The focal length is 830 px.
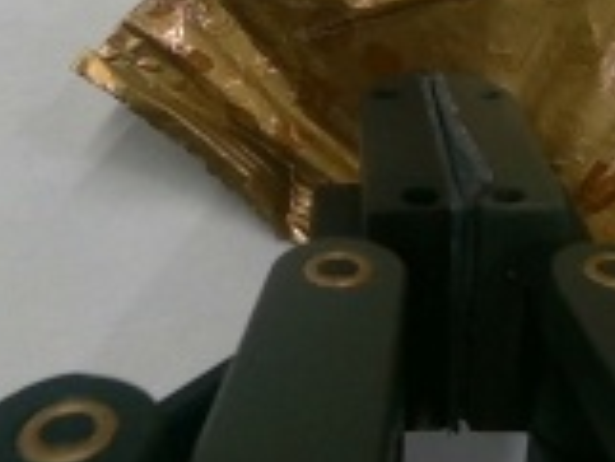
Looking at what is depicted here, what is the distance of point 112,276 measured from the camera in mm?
111

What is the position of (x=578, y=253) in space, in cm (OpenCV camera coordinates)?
(2.4, 0.2, 7.3)

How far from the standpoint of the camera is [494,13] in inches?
4.02

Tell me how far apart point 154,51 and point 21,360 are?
0.042 meters

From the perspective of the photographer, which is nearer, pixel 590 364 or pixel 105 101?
pixel 590 364

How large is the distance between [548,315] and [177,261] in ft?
0.181

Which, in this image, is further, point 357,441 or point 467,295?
point 467,295

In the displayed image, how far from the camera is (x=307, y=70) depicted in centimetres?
10.6

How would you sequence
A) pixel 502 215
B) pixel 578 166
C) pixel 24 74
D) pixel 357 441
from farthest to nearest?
pixel 24 74 → pixel 578 166 → pixel 502 215 → pixel 357 441

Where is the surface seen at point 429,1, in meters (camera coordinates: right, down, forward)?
(0.016, -0.029, 0.103)

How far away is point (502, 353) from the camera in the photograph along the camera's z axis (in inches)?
3.17

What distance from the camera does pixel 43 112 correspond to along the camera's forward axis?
12.0cm

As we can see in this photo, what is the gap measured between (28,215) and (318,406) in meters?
0.069

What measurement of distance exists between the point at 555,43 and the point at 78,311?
69 millimetres

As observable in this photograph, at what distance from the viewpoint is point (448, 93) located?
9.8 cm

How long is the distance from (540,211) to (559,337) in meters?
0.013

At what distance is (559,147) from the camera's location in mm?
101

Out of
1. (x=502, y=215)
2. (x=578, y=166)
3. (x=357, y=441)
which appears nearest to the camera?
(x=357, y=441)

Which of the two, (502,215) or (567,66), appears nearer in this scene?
(502,215)

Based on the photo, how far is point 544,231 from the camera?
3.05 inches

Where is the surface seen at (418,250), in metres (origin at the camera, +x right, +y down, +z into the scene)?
(0.011, 0.002, 0.079)

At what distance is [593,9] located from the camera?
0.100 m

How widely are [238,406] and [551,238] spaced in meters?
0.036
